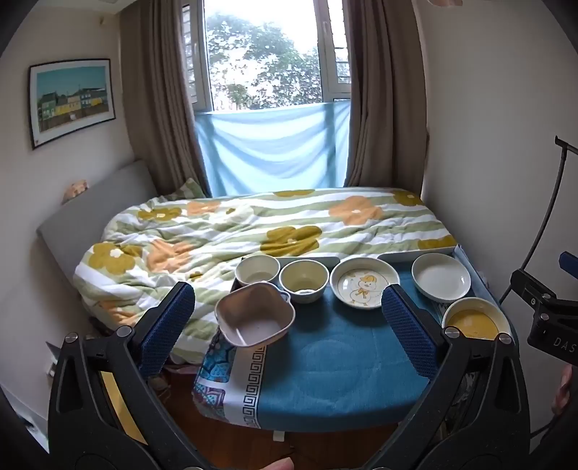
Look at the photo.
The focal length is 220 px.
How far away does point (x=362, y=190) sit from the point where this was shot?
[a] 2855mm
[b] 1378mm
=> [b] 1378mm
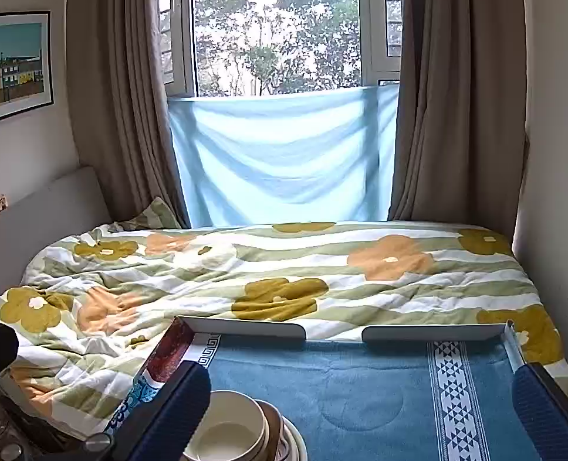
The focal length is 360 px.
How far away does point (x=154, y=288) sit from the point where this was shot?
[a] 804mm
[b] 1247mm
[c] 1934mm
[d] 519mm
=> [b] 1247mm
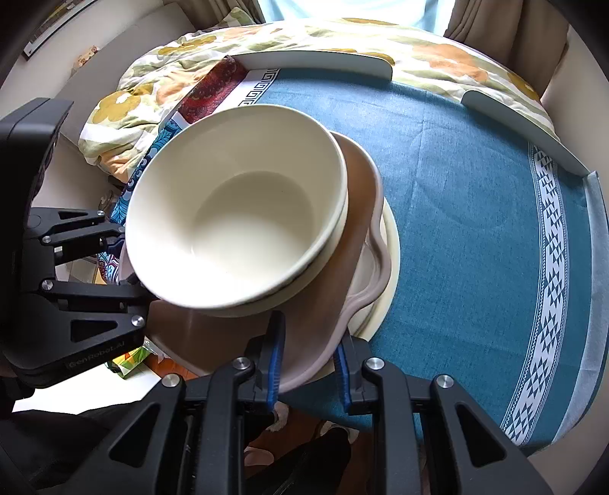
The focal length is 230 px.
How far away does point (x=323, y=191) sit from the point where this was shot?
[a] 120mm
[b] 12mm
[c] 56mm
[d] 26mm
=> [a] 120mm
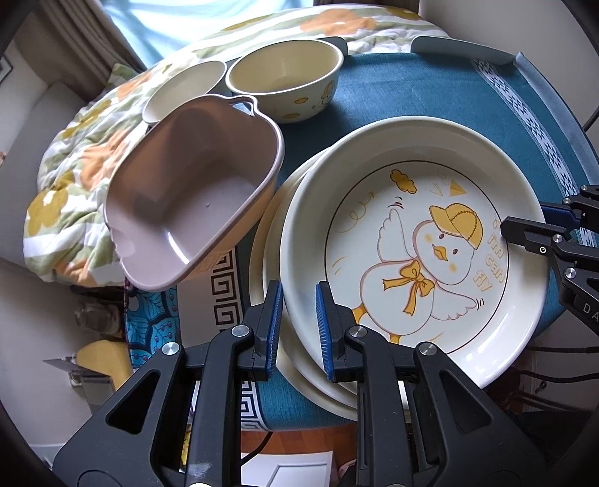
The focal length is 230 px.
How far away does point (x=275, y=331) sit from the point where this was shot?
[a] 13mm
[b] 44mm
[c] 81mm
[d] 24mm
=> [c] 81mm
